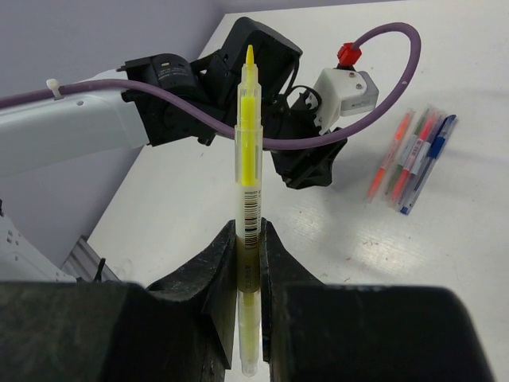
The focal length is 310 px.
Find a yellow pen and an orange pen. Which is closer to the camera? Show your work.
Yellow pen: at (248, 129), depth ≈ 11.3 cm
Orange pen: at (406, 122), depth ≈ 44.8 cm
Compare the depths: 11.3 < 44.8
Closer: yellow pen
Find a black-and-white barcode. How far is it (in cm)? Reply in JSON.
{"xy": [251, 196], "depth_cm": 11.5}
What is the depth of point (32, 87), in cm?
61.4
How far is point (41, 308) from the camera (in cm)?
3.2
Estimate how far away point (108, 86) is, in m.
0.260
